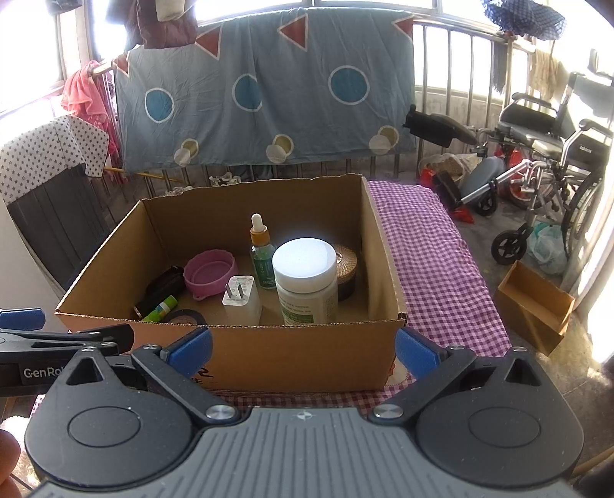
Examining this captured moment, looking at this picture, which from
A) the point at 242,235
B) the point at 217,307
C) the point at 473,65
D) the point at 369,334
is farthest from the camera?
the point at 473,65

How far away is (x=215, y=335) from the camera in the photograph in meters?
0.173

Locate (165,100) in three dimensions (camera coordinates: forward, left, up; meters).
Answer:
(1.254, 0.759, 0.877)

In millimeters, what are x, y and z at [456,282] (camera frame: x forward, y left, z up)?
(316, -185, -26)

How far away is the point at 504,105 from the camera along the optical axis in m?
1.195

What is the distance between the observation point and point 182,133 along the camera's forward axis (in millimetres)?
1381

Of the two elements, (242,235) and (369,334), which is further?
(242,235)

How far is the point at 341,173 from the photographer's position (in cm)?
158.4

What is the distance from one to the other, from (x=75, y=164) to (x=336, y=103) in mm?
1238

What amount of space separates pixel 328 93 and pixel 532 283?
4.069ft

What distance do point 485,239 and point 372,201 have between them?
109.7 centimetres

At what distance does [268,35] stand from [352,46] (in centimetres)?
41.2

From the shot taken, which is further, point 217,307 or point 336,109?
point 336,109

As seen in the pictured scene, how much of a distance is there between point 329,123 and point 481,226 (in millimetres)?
913

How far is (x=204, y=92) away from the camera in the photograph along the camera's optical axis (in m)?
1.243

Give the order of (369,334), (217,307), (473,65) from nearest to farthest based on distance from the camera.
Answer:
(369,334) < (217,307) < (473,65)

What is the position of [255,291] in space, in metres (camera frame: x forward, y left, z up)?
(0.286, 0.050, -0.030)

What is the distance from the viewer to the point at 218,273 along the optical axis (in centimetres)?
35.0

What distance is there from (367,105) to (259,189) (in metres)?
1.241

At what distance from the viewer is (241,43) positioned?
1.085 m

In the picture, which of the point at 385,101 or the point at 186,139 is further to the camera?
the point at 186,139

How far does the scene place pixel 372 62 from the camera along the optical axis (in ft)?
3.714

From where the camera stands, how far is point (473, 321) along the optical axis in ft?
0.886
